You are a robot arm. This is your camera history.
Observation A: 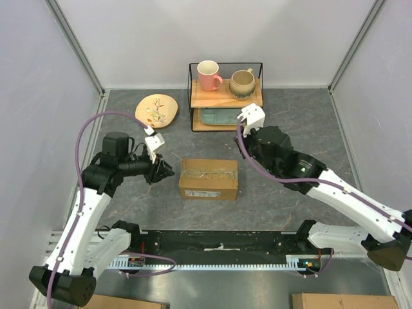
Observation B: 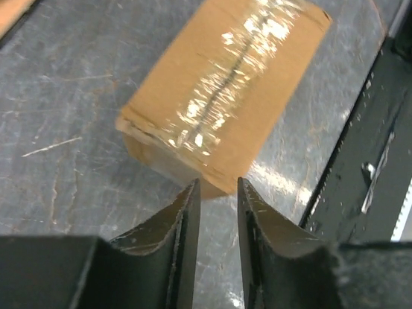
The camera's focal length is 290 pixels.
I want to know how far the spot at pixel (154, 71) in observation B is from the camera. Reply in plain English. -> It's 24.4 cm away.
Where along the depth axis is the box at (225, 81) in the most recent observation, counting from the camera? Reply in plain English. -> I'd say 25.0 cm.
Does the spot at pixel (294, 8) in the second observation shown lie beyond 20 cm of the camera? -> yes
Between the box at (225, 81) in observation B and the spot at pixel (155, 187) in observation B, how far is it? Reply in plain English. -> Best guess: 17.1 cm.
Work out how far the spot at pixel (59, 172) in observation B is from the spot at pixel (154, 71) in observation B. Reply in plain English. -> Around 19.2 cm.
